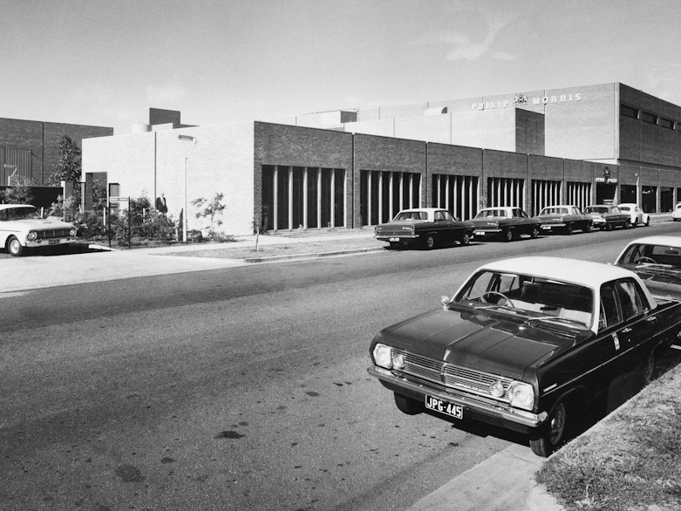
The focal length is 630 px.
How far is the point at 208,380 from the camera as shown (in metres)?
6.59

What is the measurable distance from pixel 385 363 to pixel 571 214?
2948 centimetres

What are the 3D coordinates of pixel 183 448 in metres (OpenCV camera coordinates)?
(-1.22, 1.50, 4.87)

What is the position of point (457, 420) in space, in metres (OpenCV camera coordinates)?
(1.05, 1.48, 5.71)

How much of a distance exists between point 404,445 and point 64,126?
5881 centimetres

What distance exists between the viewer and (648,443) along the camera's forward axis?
4.77m

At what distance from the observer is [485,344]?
526 centimetres

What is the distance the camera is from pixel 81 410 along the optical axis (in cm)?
566

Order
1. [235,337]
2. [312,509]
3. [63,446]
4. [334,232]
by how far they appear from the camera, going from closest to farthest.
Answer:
[312,509] < [63,446] < [235,337] < [334,232]

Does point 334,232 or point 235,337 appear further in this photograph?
point 334,232

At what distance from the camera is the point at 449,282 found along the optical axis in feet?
45.7

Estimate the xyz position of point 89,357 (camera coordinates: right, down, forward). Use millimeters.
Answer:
(-3015, 1220, 7491)

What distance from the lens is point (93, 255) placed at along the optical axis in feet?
63.6

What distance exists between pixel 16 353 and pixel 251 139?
70.3 feet

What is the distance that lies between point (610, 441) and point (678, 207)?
171 ft

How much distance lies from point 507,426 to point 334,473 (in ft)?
4.50

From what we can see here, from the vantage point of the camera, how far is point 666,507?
12.6ft

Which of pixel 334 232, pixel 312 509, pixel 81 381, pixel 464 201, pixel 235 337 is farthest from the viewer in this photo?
pixel 464 201

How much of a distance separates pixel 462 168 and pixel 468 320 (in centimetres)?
3678

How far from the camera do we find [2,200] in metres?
36.6

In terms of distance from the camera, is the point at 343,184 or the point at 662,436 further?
the point at 343,184

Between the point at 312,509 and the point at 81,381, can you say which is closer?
the point at 312,509

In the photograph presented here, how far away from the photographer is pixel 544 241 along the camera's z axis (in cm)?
2739
